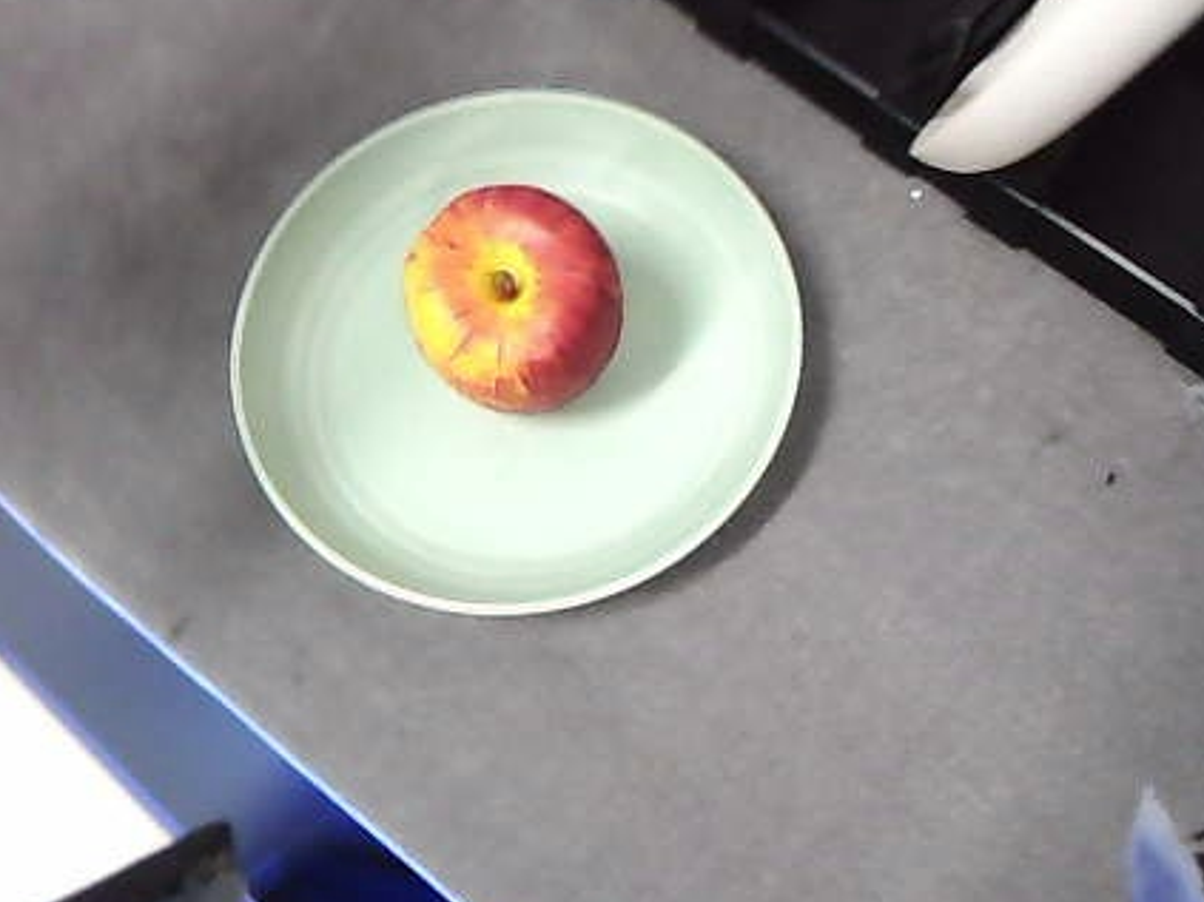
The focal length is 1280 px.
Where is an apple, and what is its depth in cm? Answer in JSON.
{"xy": [510, 274], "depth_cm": 41.2}
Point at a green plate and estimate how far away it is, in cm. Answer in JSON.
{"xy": [459, 505], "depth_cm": 45.5}
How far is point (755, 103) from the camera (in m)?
0.50
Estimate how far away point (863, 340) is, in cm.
47.3
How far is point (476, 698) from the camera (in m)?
0.44
